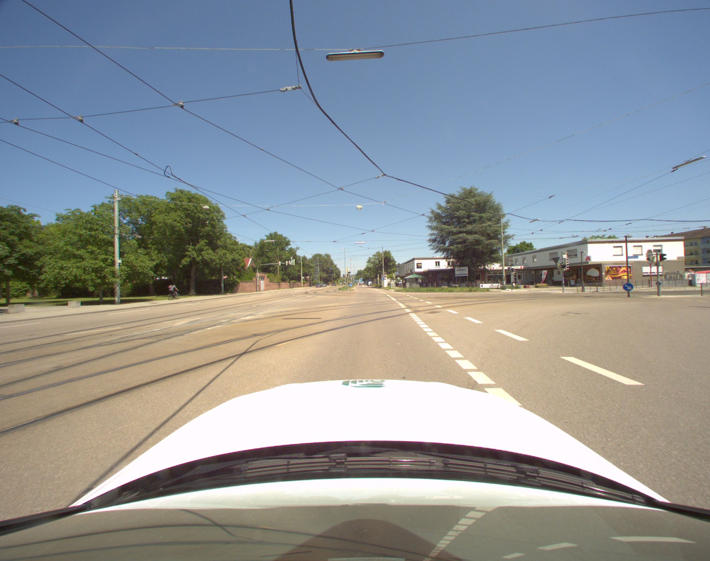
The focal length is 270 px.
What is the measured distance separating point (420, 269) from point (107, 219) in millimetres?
52835

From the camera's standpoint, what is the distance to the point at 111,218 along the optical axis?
2441 centimetres

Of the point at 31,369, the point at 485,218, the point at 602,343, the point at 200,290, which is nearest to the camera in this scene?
the point at 31,369

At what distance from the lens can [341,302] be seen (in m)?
20.5

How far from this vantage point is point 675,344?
19.7 feet

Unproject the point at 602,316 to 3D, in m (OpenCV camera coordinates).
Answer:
(9.48, 1.47, 10.39)

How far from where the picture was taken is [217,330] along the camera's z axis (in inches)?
355

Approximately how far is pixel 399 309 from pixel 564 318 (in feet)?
23.9

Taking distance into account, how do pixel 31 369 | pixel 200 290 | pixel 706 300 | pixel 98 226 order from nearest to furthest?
1. pixel 31 369
2. pixel 706 300
3. pixel 98 226
4. pixel 200 290

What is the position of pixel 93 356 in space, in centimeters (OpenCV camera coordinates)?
(-591, 169, 589)

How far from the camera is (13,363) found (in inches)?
220

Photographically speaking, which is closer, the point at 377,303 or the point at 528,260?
the point at 377,303

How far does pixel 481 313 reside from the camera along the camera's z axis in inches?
480

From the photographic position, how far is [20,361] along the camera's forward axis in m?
5.71

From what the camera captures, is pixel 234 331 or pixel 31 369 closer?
pixel 31 369

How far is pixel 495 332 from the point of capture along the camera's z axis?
785 cm

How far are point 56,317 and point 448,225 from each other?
161 ft

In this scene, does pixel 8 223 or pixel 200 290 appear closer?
pixel 8 223

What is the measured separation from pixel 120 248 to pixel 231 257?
1324 cm

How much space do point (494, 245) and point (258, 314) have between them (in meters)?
40.8

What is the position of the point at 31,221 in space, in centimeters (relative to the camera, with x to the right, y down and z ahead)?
(-3144, -546, 2544)

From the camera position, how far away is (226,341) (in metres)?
7.26

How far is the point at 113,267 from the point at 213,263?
11.2 m
